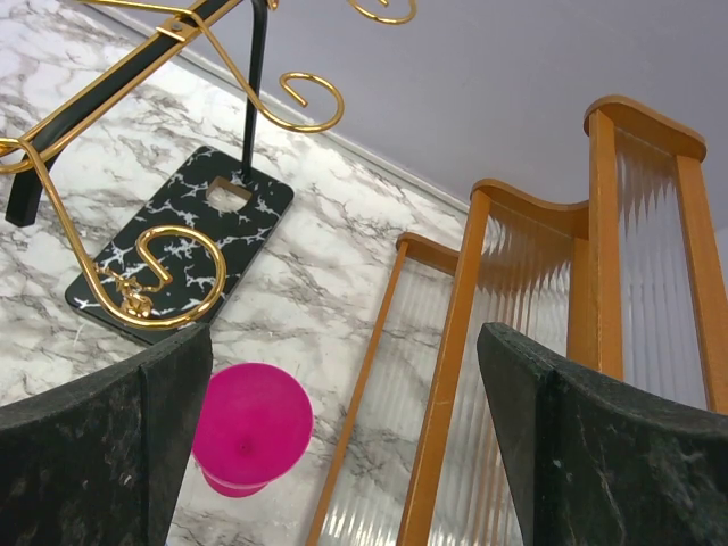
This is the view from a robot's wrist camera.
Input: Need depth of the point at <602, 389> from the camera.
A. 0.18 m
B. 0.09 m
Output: B.
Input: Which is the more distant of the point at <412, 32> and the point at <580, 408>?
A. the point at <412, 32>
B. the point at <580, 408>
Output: A.
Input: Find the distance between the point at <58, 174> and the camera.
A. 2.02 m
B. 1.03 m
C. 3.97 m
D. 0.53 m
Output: D.
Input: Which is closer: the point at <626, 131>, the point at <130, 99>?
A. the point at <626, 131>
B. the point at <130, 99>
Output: A.
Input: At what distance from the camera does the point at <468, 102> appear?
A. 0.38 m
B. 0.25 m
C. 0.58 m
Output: C.
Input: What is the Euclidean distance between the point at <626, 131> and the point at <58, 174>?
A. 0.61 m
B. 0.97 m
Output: A.
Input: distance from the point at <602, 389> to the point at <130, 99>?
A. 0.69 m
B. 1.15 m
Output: A.
